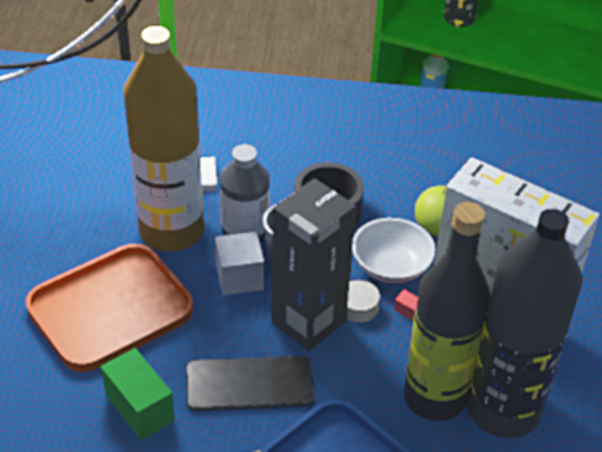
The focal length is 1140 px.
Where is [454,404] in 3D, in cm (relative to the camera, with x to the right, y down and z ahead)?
(17.6, 20.6, 130.6)

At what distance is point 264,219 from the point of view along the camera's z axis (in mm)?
1433

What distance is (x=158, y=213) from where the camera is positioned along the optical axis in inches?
57.36

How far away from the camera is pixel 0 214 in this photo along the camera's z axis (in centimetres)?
154.6

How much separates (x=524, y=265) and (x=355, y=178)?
1.452 feet

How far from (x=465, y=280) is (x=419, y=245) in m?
0.328

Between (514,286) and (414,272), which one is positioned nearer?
(514,286)

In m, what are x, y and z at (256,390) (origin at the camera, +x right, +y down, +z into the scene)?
(-0.053, 0.193, 1.337)

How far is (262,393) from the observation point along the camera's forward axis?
1.334 meters

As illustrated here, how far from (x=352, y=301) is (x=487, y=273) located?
17.7 cm

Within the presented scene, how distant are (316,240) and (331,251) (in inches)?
1.75

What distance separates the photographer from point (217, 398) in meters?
1.327

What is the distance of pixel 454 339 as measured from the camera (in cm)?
121.7

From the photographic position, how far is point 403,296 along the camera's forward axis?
143.0 centimetres

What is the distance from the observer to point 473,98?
5.745 ft

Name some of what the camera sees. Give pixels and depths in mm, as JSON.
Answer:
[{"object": "block", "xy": [240, 262], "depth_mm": 1422}, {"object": "bottle", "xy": [245, 194], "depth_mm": 1450}]

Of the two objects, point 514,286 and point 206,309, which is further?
point 206,309
